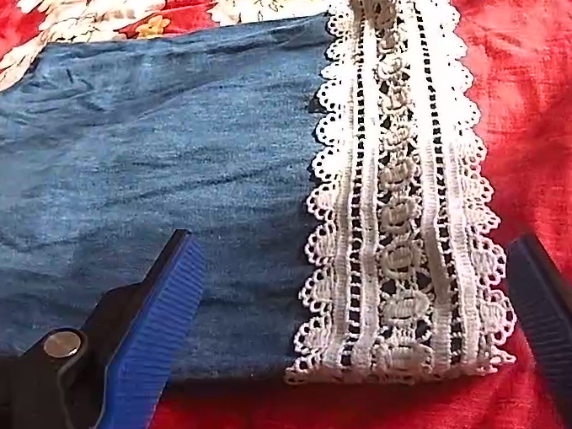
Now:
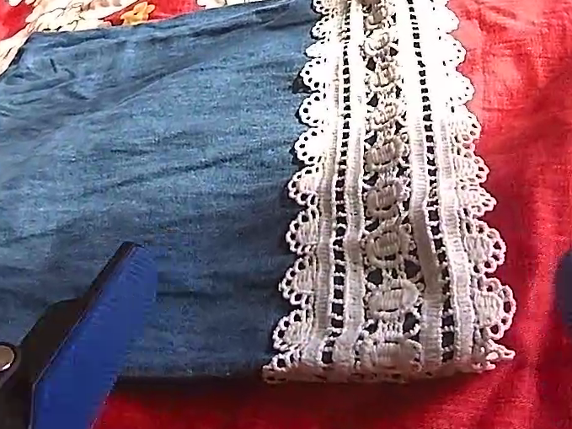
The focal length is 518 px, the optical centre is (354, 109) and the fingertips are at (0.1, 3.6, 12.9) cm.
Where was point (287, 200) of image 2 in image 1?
[306, 215]
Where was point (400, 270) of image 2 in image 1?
[412, 281]
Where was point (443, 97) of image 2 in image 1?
[452, 121]
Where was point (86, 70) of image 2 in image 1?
[103, 82]
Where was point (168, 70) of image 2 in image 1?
[186, 86]
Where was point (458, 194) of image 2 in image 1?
[466, 212]
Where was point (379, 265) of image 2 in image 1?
[392, 276]
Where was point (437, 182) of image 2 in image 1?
[446, 201]
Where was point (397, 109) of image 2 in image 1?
[409, 131]
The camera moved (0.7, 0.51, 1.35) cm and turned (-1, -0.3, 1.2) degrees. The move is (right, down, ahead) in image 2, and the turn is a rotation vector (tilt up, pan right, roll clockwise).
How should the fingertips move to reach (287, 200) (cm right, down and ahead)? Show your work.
In image 1: (306, 215)
Lens distortion: small
Without the rotation = (306, 215) rotated by (1, 0.3, -1.2) degrees = (311, 207)
Shift in x = 311 − 287 = 24 px
Pixels from centre = 311 − 354 = -43 px
Depth = (focal length × move right − pixels from centre × move ahead) / shift = (518 × 0.7 − (-43) × 1.35) / 24 = (362.6 − (-58.05)) / 24 = 420.65 / 24 = 17.5 cm
Right of the camera = (x − centre x) × depth / focal length = (287 − 354) × 17.5 / 518 = -2.3 cm
Down from the camera = (y − centre y) × depth / focal length = (200 − 109) × 17.5 / 518 = 3.1 cm
From the fingertips = (right, down, depth) − fingertips = (-2.3, 3.1, 17.5) − (0.1, 3.6, 12.9) = (-2.4, -0.5, 4.6) cm
Between the fingers? no
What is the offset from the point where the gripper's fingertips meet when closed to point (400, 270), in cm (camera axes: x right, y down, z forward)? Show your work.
In image 1: (412, 281)
Lens distortion: small
Without the rotation = (412, 281) rotated by (1, 0.3, -1.2) degrees = (418, 270)
Shift in x = 418 − 400 = 18 px
Pixels from centre = 418 − 354 = 64 px
Depth = (focal length × move right − pixels from centre × move ahead) / shift = (518 × 0.7 − 64 × 1.35) / 18 = (362.6 − 86.4) / 18 = 276.2 / 18 = 15.3 cm
Right of the camera = (x − centre x) × depth / focal length = (400 − 354) × 15.3 / 518 = 1.4 cm
Down from the camera = (y − centre y) × depth / focal length = (270 − 109) × 15.3 / 518 = 4.8 cm
From the fingertips = (right, down, depth) − fingertips = (1.4, 4.8, 15.3) − (0.1, 3.6, 12.9) = (1.3, 1.2, 2.4) cm
Between the fingers? no
